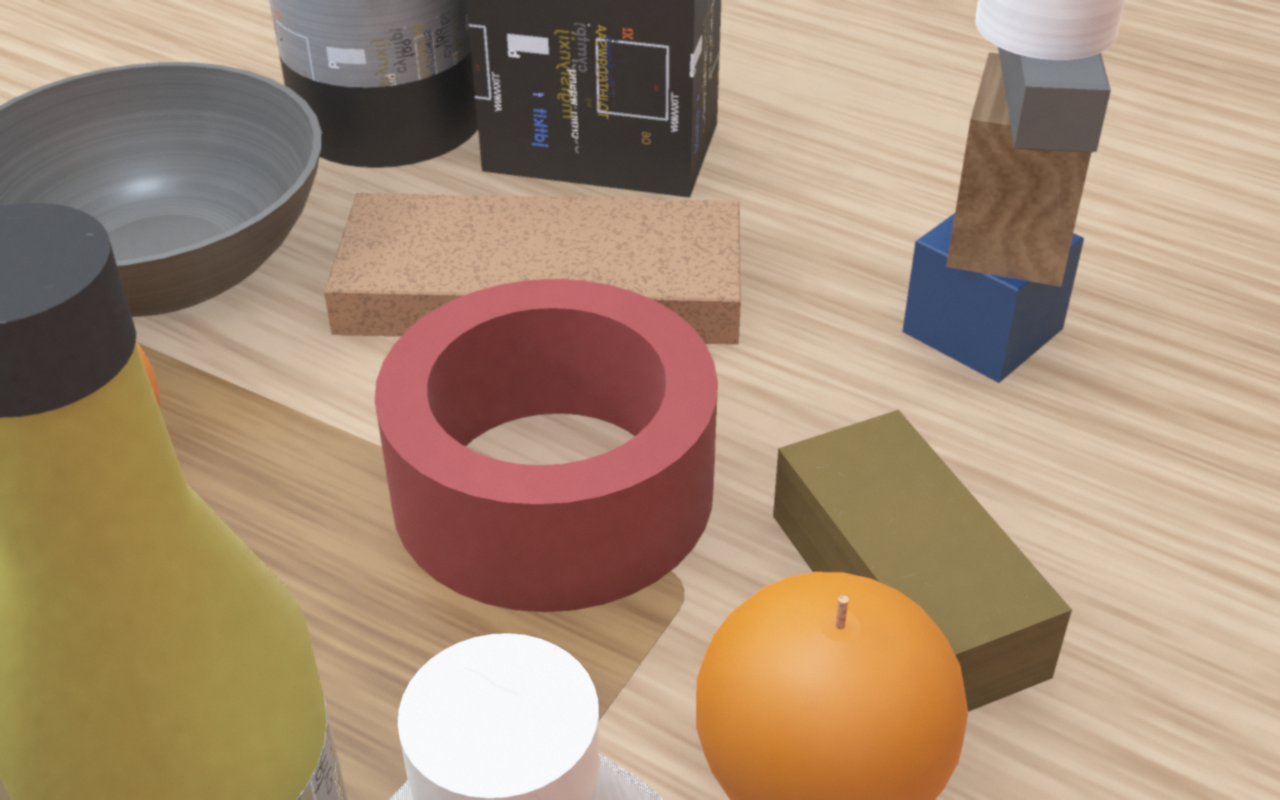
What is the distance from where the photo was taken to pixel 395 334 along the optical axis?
569 millimetres

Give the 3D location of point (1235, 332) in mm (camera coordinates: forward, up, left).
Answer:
(571, 26, -226)

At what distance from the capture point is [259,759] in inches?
10.56

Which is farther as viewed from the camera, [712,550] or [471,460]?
[712,550]

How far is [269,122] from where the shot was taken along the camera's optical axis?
2.027ft

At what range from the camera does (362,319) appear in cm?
56.5

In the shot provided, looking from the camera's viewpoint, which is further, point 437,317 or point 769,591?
point 437,317

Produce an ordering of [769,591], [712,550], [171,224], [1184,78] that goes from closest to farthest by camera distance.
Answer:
[769,591] → [712,550] → [171,224] → [1184,78]

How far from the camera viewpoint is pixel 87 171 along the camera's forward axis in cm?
62.3

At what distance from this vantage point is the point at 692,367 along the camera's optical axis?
0.482 meters

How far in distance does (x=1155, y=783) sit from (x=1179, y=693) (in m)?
0.035

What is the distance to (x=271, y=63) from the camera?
72.9 centimetres

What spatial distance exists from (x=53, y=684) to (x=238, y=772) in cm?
3.6

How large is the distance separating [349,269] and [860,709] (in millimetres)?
287

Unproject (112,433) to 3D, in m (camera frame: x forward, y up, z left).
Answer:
(0.228, -0.005, 0.080)

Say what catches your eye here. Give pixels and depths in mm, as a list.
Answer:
- block (1013, 196): 504 mm

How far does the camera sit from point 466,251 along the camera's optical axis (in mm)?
575

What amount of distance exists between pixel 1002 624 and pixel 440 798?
0.800ft
